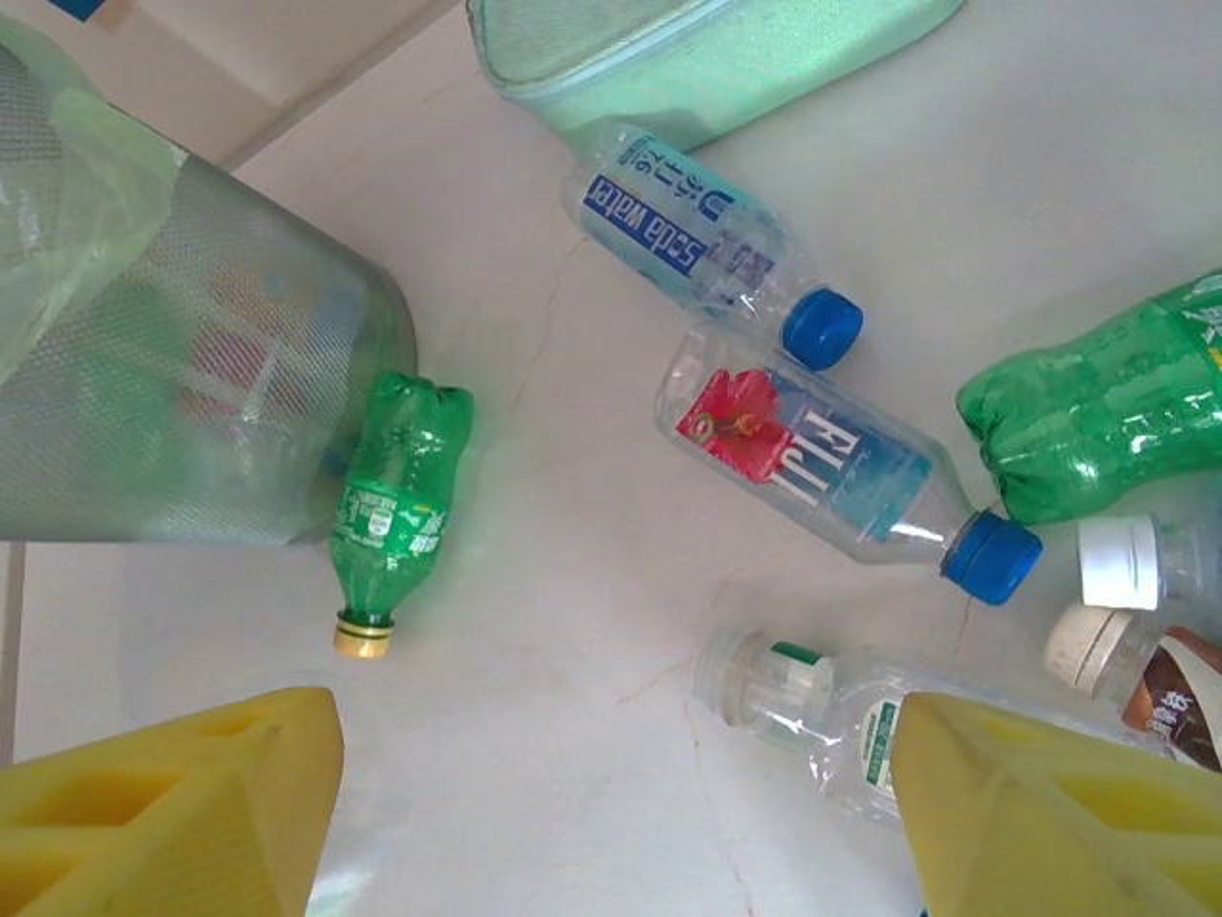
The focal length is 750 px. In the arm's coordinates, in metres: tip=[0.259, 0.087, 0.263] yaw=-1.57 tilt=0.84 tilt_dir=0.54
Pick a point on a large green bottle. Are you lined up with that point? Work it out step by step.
Large green bottle: pixel (1106, 402)
Going straight down, the gripper lands at: (918, 660)
Gap right in the picture ≈ 0.072 m
Gap up in the picture ≈ 0.084 m
Picture right, in the arm's axes = (cos(yaw), sin(yaw)) = (cos(-1.57), sin(-1.57)) = (0.001, -1.000)
Picture up, in the arm's axes = (-sin(yaw), cos(yaw)) = (1.000, 0.001)
Move = gap right × picture right + gap up × picture up = 0.072 × (0.001, -1.000) + 0.084 × (1.000, 0.001) = (0.084, -0.072) m
Goal = tip + move = (0.259, 0.087) + (0.084, -0.072) = (0.343, 0.015) m
Distance to move = √(0.084² + (-0.072)²) = 0.111 m
Lined up (within 0.02 m)? 0.111 ≥ 0.02, so no
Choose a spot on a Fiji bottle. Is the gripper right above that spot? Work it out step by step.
Fiji bottle: pixel (833, 469)
Going straight down, the gripper lands at: (918, 660)
Gap right in the picture ≈ -0.017 m
Gap up in the picture ≈ 0.072 m
Picture right, in the arm's axes = (cos(yaw), sin(yaw)) = (cos(-1.57), sin(-1.57)) = (0.001, -1.000)
Picture up, in the arm's axes = (-sin(yaw), cos(yaw)) = (1.000, 0.001)
Move = gap right × picture right + gap up × picture up = -0.017 × (0.001, -1.000) + 0.072 × (1.000, 0.001) = (0.072, 0.017) m
Goal = tip + move = (0.259, 0.087) + (0.072, 0.017) = (0.331, 0.104) m
Distance to move = √(0.072² + 0.017²) = 0.074 m
Lined up (within 0.02 m)? 0.074 ≥ 0.02, so no
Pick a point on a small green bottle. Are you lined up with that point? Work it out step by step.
Small green bottle: pixel (392, 503)
Going straight down, the gripper lands at: (918, 660)
Gap right in the picture ≈ -0.250 m
Gap up in the picture ≈ 0.076 m
Picture right, in the arm's axes = (cos(yaw), sin(yaw)) = (cos(-1.57), sin(-1.57)) = (0.001, -1.000)
Picture up, in the arm's axes = (-sin(yaw), cos(yaw)) = (1.000, 0.001)
Move = gap right × picture right + gap up × picture up = -0.250 × (0.001, -1.000) + 0.076 × (1.000, 0.001) = (0.076, 0.250) m
Goal = tip + move = (0.259, 0.087) + (0.076, 0.250) = (0.335, 0.337) m
Distance to move = √(0.076² + 0.250²) = 0.261 m
Lined up (within 0.02 m)? 0.261 ≥ 0.02, so no
